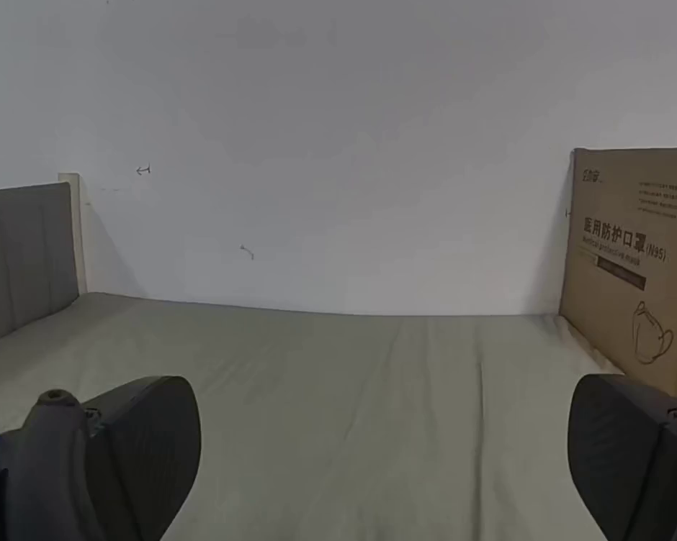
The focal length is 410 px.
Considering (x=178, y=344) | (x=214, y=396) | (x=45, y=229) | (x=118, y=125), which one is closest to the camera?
(x=214, y=396)

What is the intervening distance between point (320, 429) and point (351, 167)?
67.8 cm

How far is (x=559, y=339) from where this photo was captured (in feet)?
3.062

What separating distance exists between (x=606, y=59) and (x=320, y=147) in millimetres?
884

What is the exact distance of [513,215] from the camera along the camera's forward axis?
41.66 inches

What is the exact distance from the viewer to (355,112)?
101.5 centimetres

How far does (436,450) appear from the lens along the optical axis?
581 millimetres

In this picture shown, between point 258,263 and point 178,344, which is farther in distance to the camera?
point 258,263

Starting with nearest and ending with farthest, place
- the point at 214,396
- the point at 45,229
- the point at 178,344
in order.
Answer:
the point at 214,396 < the point at 178,344 < the point at 45,229

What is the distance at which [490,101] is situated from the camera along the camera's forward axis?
38.41 inches

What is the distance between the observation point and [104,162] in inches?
43.66

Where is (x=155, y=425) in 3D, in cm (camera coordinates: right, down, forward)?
(-4.3, 3.7, 8.7)

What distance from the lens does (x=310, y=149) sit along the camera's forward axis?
1052mm

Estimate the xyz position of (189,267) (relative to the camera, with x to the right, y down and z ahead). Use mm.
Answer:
(-442, 0, 1168)

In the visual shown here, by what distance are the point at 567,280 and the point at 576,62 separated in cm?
64.1

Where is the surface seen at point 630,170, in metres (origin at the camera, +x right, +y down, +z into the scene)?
(0.643, -0.201, 0.726)

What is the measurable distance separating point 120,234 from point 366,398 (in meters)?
0.904

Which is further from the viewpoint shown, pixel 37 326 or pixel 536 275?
pixel 536 275

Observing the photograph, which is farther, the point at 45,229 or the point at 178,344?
the point at 45,229

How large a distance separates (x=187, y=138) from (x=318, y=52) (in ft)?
1.441

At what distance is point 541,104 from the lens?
3.157ft

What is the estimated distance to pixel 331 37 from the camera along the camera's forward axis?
964 millimetres

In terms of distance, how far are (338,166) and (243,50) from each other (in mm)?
421
